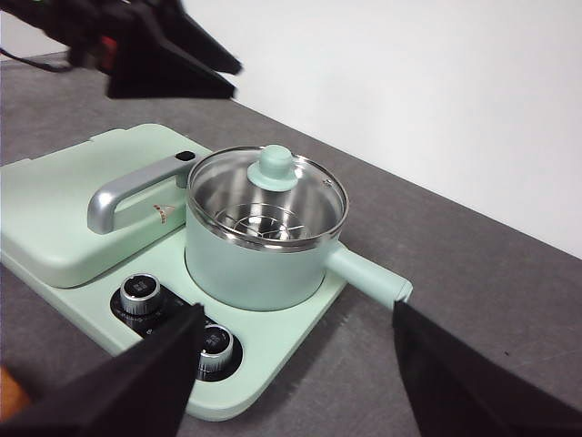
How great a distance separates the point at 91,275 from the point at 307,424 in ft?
0.790

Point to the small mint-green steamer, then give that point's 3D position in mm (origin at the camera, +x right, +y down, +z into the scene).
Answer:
(251,264), at (-41, 41, 355)

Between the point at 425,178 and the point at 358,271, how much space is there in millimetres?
443

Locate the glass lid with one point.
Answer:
[267, 187]

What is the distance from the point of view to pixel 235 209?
443 millimetres

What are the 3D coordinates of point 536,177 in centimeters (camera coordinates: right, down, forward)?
(38.8, -6.4, 67.3)

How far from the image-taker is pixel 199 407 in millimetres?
317

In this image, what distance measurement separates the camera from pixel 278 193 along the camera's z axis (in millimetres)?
404

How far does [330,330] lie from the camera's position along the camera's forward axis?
1.521ft

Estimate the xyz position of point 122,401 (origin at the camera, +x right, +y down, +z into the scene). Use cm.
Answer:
(-3.2, 3.4, 7.6)

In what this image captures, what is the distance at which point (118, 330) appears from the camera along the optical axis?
0.350 metres

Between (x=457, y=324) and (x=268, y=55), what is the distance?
0.614 meters

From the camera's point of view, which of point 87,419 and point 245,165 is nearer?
point 87,419

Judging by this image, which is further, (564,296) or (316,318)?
(564,296)

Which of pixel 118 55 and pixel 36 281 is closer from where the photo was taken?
pixel 118 55

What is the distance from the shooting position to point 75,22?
0.292 m

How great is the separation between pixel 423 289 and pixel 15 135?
65.2 cm

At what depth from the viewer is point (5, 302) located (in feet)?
1.347

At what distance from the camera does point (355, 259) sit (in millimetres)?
386
